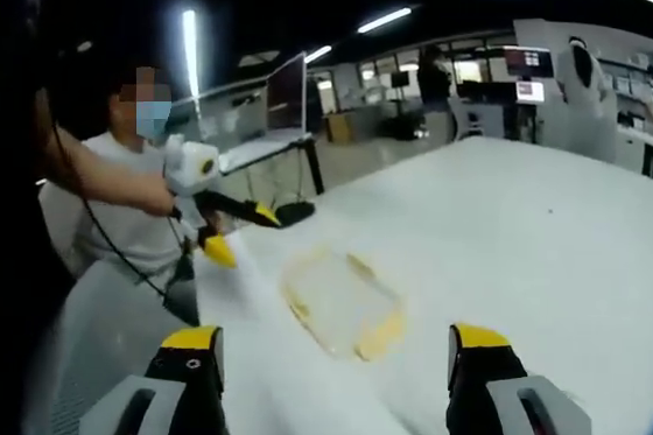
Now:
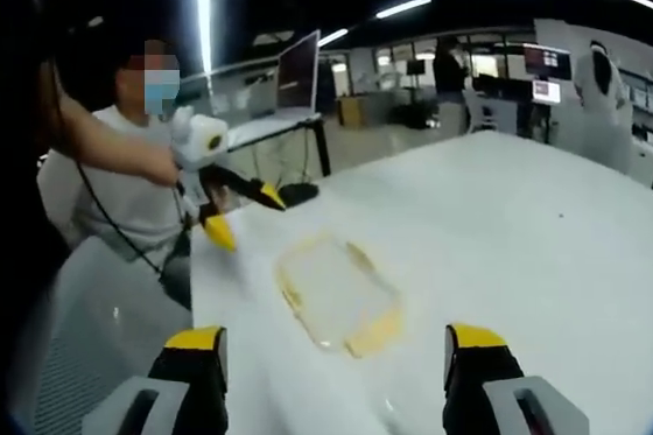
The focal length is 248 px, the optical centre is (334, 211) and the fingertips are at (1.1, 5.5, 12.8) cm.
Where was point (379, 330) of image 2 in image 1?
[383, 333]
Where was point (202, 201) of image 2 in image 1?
[200, 223]
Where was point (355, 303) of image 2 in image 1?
[359, 310]
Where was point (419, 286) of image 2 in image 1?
[418, 290]
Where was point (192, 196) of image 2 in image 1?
[190, 220]
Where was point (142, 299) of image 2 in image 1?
[149, 320]
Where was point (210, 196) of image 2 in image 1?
[207, 219]
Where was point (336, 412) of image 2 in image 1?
[349, 413]
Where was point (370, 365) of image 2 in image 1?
[377, 367]
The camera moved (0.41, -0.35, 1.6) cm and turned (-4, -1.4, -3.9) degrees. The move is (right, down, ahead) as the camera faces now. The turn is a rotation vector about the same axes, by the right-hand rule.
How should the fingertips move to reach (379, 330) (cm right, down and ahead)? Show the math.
In image 1: (383, 333)
Lens distortion: too large to triangulate
Depth: about 22.5 cm
Right of the camera: about 4.5 cm
Down from the camera: about 11.9 cm
From the fingertips = (right, down, depth) - fingertips = (4.5, 11.9, 22.5) - (1.1, 5.5, 12.8) = (3.4, 6.4, 9.7) cm
Would closing now pinch that exact spot? no
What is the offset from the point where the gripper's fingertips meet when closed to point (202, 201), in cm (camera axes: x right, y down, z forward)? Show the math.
In image 1: (200, 223)
Lens distortion: too large to triangulate
Depth: about 29.0 cm
Right of the camera: about -17.2 cm
Down from the camera: about -1.4 cm
From the fingertips = (right, down, depth) - fingertips = (-17.2, -1.4, 29.0) - (1.1, 5.5, 12.8) = (-18.3, -6.9, 16.2) cm
Would closing now pinch that exact spot? no
